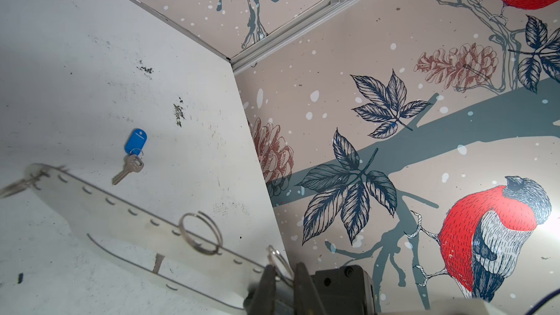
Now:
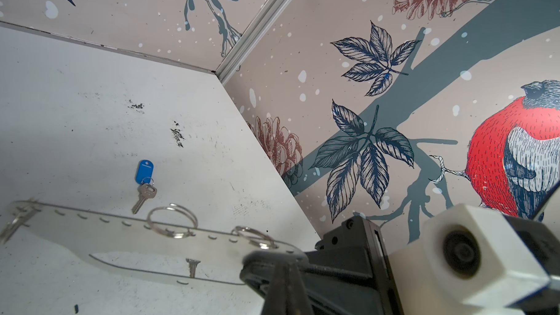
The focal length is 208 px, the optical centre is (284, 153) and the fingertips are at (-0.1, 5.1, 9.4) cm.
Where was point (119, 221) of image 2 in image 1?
[148, 218]
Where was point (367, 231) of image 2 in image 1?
[365, 285]
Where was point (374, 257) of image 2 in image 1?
[369, 314]
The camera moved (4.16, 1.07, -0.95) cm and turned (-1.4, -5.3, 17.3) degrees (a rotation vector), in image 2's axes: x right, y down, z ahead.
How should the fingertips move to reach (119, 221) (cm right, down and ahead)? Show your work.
Same point in image 1: (148, 218)
Lens distortion: small
Without the rotation = (148, 218) rotated by (1.4, 5.3, -17.3) degrees = (197, 242)
Parallax in x = 197 - 119 = 78 px
Pixels from centre = 197 - 284 = -87 px
Depth = (focal length * move right - pixels from centre * move ahead) / parallax = (208 * 4.16 - (-87) * (-0.95)) / 78 = (865.28 - 82.65) / 78 = 782.63 / 78 = 10.0 cm
Right of the camera ≈ -7.9 cm
Down from the camera ≈ 3.1 cm
Offset = (right, down, depth) - fingertips = (-7.9, 3.1, 10.0) - (-0.1, 5.1, 9.4) = (-7.8, -2.0, 0.6) cm
If I closed now, would that point be between the fingertips? no
